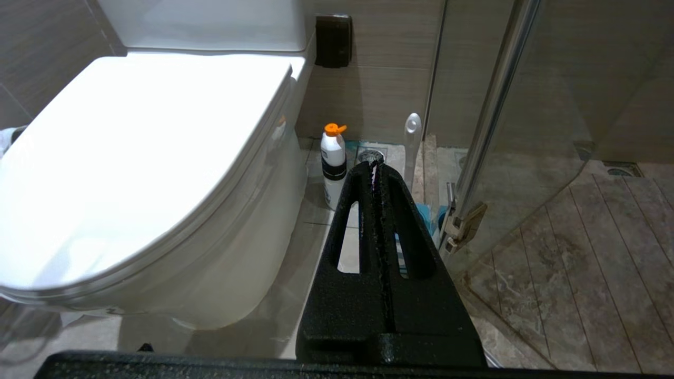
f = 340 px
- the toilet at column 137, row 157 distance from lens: 452 millimeters.
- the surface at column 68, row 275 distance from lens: 341 millimeters.
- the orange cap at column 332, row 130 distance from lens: 733 millimeters.
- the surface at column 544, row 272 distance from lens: 704 millimeters.
